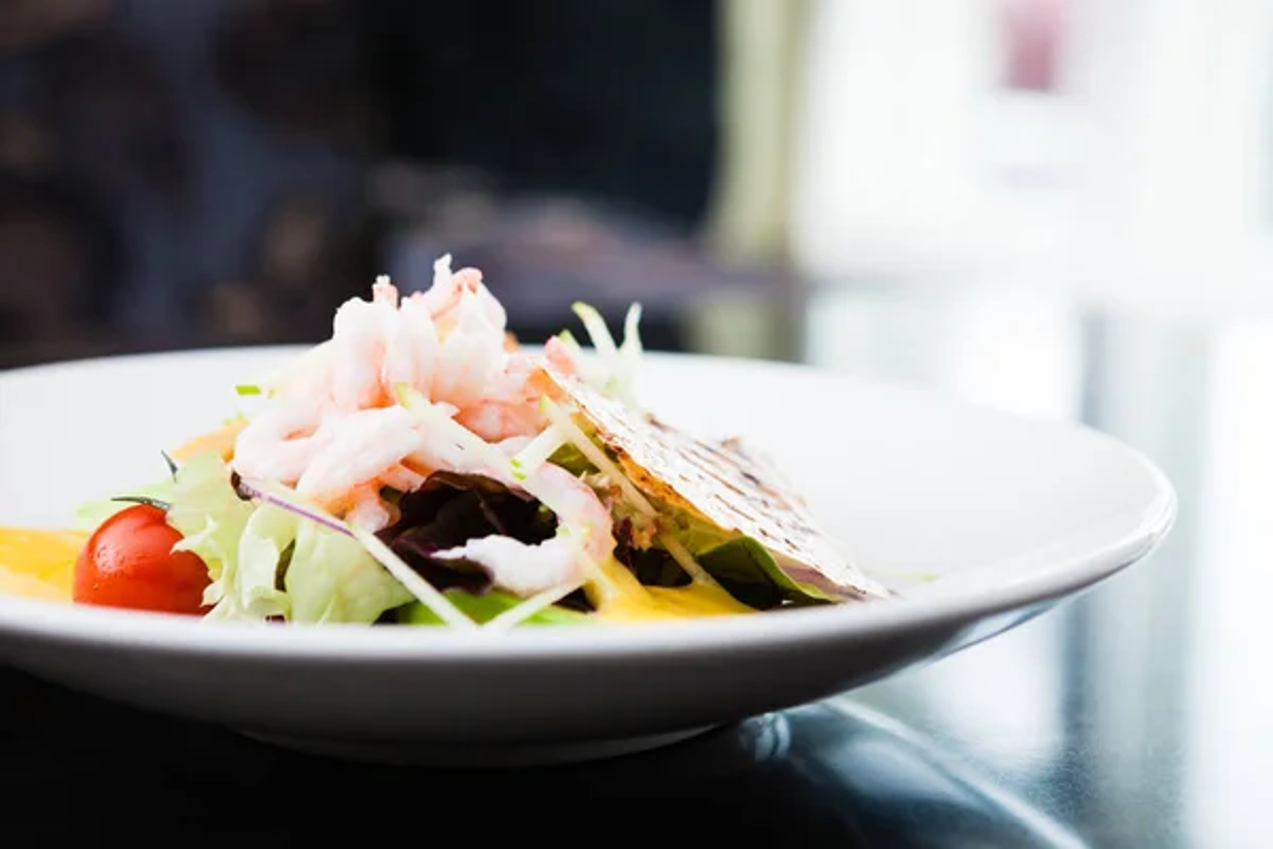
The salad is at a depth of 44 centimetres.
